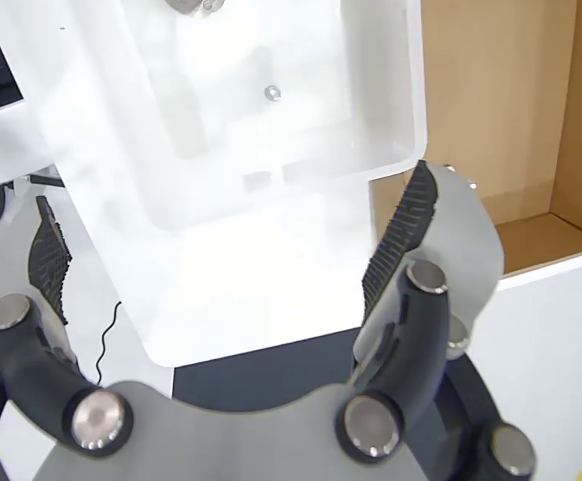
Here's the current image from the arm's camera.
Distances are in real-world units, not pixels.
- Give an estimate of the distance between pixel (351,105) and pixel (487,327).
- 1.688 m
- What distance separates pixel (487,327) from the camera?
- 1.732 m
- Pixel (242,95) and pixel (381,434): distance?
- 0.282 m
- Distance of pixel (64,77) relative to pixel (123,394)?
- 0.293 m
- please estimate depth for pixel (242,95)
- 0.293 m
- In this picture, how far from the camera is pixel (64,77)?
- 0.255 m
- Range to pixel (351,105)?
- 0.316 m
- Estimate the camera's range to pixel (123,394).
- 0.063 m
